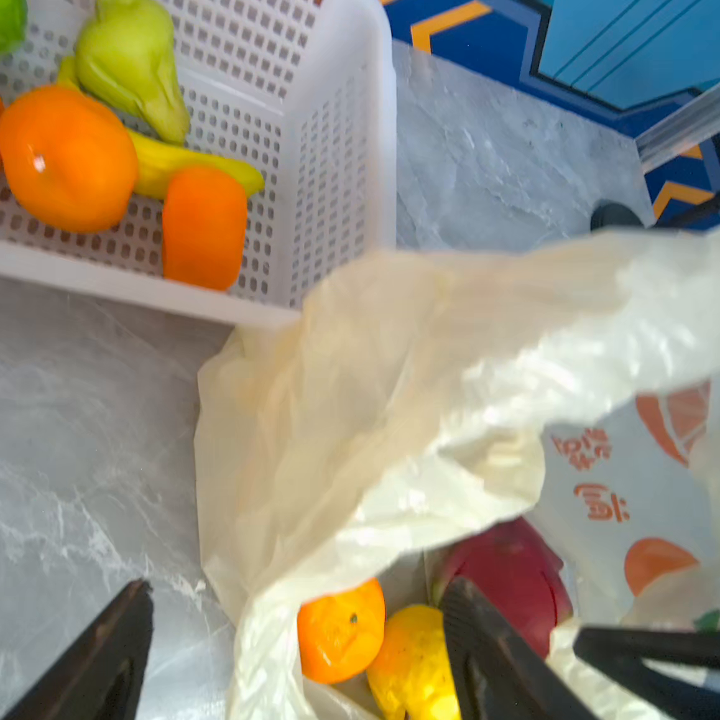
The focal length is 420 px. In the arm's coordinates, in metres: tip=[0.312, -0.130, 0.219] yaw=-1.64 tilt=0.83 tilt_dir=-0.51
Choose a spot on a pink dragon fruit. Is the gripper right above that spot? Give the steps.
Pink dragon fruit: pixel (515, 571)
Going straight down, the gripper lands at: (172, 529)
Gap right in the image ≈ 0.229 m
Gap up in the image ≈ -0.031 m
Image right, in the arm's axes = (cos(yaw), sin(yaw)) = (cos(-1.64), sin(-1.64)) = (-0.069, -0.998)
Image up, in the arm's axes = (-sin(yaw), cos(yaw)) = (0.998, -0.069)
Move = gap right × image right + gap up × image up = 0.229 × (-0.069, -0.998) + (-0.031) × (0.998, -0.069) = (-0.047, -0.226) m
Target = tip + move = (0.312, -0.130) + (-0.047, -0.226) = (0.265, -0.356) m
Length of the move = √((-0.047)² + (-0.226)²) = 0.231 m
Lined up (within 0.02 m)? 0.231 ≥ 0.02, so no
